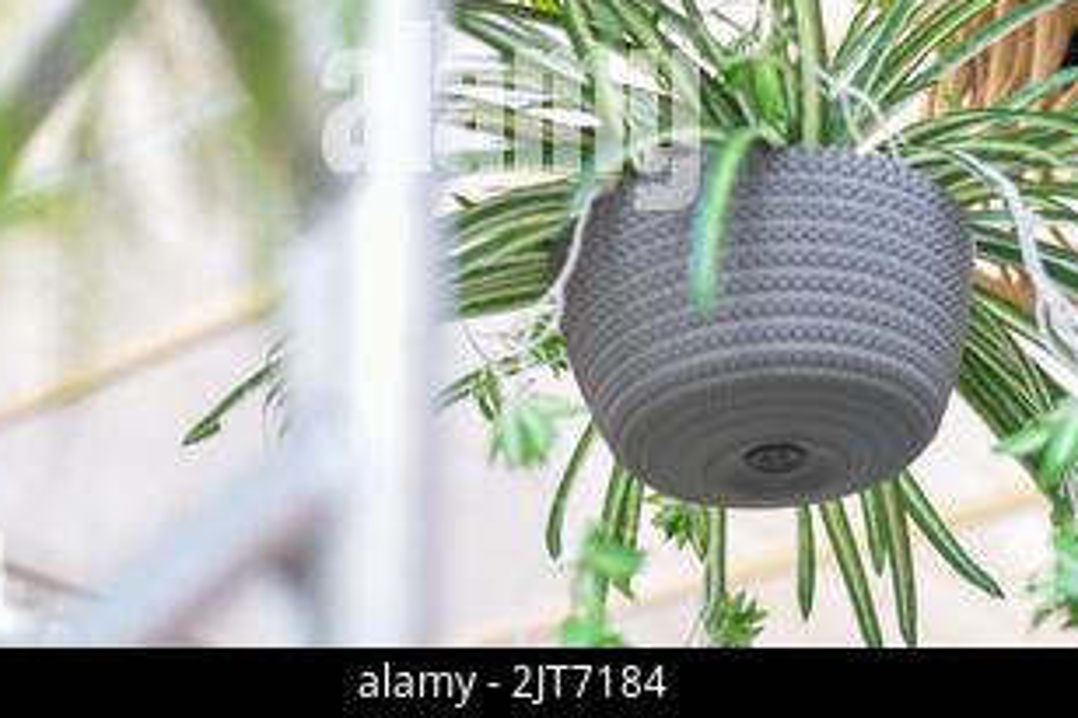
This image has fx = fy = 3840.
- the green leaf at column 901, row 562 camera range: 2.48 m
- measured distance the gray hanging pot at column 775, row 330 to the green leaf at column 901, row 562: 0.38 m
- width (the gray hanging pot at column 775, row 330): 0.23 m
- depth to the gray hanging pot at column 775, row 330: 2.15 m
